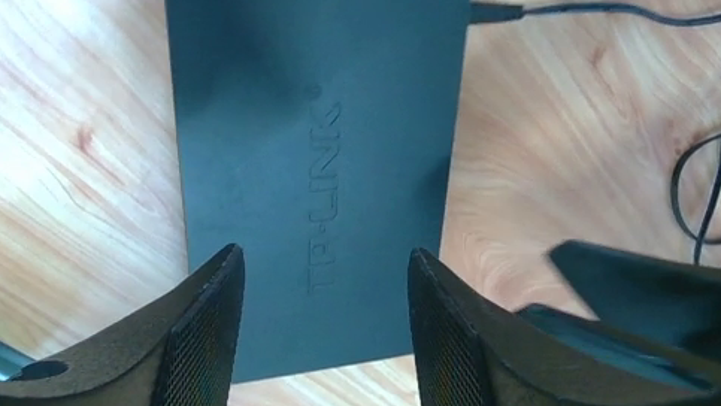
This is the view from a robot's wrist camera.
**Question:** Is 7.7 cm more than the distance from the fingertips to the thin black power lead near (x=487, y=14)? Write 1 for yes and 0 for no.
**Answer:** 0

